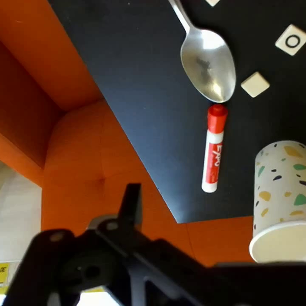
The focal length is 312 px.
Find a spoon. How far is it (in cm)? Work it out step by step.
Pixel: (209, 63)
Edge pixels: (180, 54), (227, 45)
Apparent span = sqrt((227 - 180)**2 + (54 - 45)**2) = 48 px
Physical span ~ 4.0 cm
Depth = focal length * physical span / apparent span = 312 * 4.0 / 48 = 26.0 cm
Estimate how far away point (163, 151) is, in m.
0.361
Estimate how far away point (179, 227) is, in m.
0.620
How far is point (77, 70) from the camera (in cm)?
80.0
